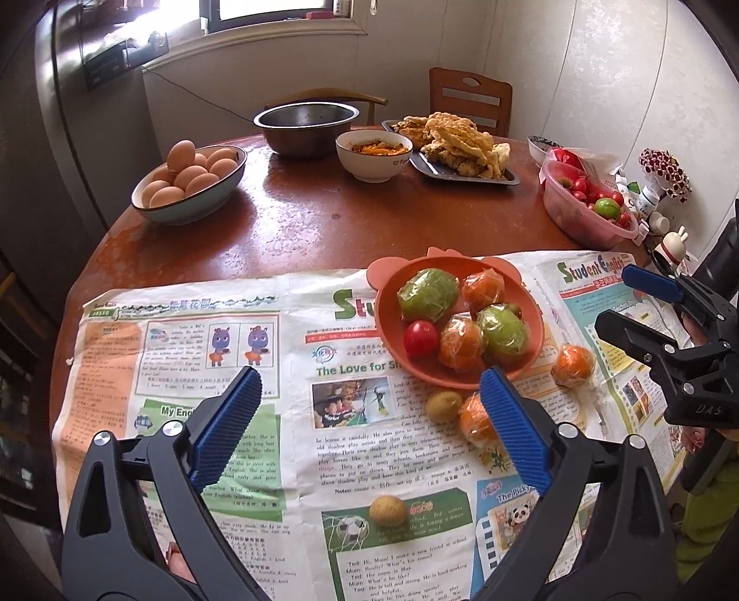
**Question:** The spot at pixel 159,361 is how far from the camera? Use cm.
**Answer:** 20.0

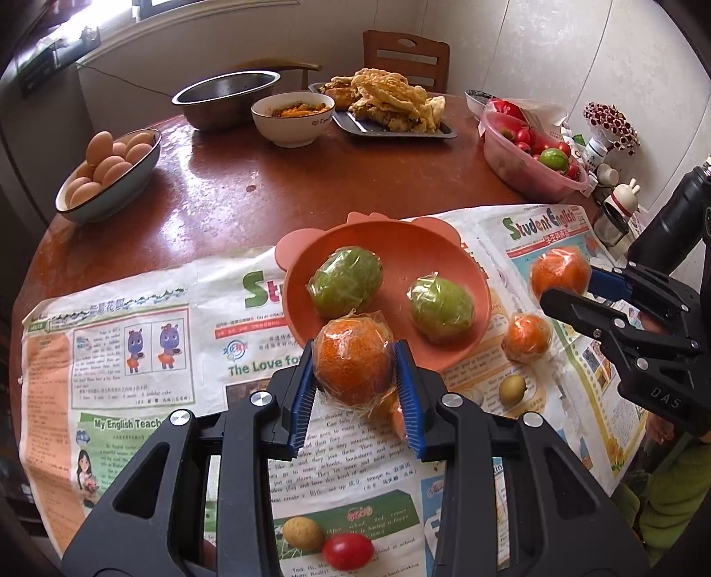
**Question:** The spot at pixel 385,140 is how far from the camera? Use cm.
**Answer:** 37.4

